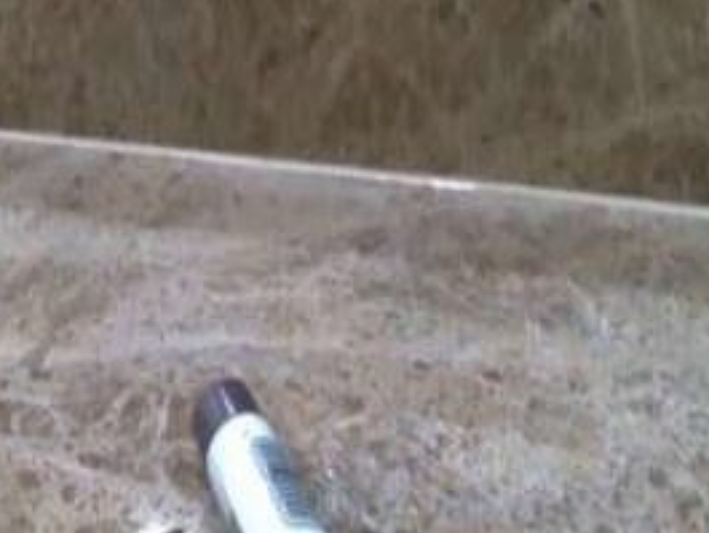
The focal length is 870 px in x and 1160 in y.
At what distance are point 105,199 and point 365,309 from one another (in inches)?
4.97

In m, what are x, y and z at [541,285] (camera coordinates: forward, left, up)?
(0.334, -0.067, -0.005)

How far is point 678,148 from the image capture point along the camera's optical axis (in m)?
0.360

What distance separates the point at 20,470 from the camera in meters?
0.262

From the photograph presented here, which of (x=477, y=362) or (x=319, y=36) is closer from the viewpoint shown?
(x=477, y=362)

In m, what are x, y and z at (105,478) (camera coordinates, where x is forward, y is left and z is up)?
(0.262, 0.078, -0.049)

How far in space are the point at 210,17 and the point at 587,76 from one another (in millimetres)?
153

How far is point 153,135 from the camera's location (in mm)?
394

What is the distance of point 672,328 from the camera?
1.048ft

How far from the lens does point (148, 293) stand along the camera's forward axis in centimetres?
32.6

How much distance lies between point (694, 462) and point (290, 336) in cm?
13.2

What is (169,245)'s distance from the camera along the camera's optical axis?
348 millimetres

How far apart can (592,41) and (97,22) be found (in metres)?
0.206

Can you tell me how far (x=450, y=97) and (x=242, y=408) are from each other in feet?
0.517

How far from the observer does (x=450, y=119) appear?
37.0 cm

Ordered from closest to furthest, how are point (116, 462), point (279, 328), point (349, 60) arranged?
point (116, 462), point (279, 328), point (349, 60)

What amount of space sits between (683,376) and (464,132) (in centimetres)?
11.5

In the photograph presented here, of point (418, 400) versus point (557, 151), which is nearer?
point (418, 400)

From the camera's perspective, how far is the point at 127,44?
379mm

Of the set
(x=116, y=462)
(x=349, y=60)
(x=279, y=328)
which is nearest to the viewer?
(x=116, y=462)

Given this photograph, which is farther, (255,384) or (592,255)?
(592,255)

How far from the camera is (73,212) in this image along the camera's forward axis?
36.1 cm

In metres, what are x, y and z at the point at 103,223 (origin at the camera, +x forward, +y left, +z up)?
(0.357, 0.107, 0.014)
